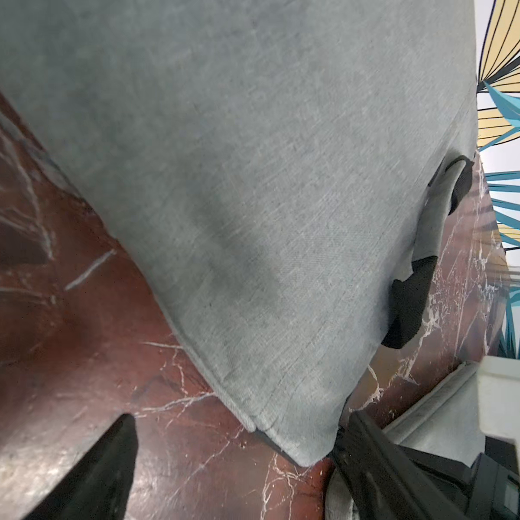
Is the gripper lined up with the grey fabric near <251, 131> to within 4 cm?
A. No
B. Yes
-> A.
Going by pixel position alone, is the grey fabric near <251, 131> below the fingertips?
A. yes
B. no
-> B.
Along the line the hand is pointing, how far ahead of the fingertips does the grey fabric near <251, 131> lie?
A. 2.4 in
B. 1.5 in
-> A.
